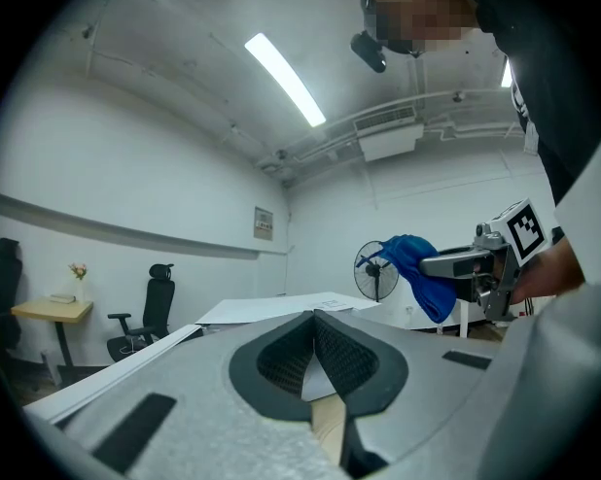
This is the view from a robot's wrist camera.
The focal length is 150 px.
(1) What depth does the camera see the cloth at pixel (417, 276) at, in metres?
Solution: approx. 0.161 metres
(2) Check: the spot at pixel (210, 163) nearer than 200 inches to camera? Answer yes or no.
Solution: yes
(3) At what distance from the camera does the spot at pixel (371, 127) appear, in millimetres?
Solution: approx. 1631 millimetres
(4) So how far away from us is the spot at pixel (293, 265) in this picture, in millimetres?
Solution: approx. 2883 millimetres
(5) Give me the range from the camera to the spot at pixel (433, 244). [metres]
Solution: approx. 1.650 metres
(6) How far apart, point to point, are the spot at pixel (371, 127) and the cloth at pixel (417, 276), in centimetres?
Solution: approx. 235.0 centimetres
